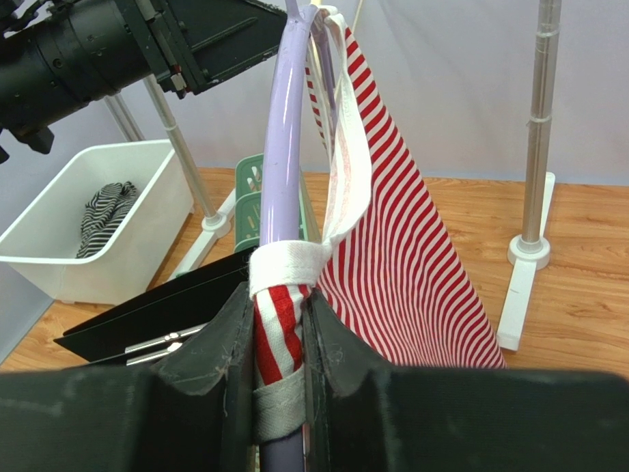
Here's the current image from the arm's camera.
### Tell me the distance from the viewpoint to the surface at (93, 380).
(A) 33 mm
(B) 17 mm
(A) 33 mm

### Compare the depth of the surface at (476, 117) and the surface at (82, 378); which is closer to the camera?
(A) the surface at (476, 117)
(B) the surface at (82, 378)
(B) the surface at (82, 378)

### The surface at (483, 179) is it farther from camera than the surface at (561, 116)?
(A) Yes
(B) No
(A) Yes

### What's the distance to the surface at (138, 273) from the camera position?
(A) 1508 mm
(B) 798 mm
(B) 798 mm

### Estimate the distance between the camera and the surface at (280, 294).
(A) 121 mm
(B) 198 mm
(A) 121 mm

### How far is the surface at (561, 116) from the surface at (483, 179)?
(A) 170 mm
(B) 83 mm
(A) 170 mm

